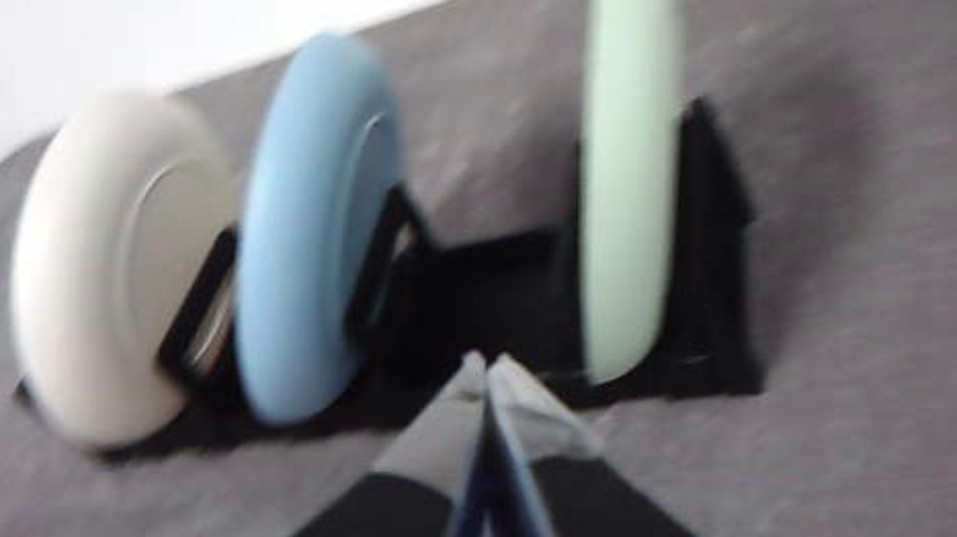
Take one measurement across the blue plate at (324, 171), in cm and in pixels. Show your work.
Physical size ≈ 18.2 cm
Opposite edges: (269, 423), (356, 39)
Size in the image = √((356 − 269)² + (423 − 39)²) = 394 px
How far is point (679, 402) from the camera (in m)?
0.415
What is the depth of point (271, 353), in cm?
38.5
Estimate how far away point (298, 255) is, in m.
0.377
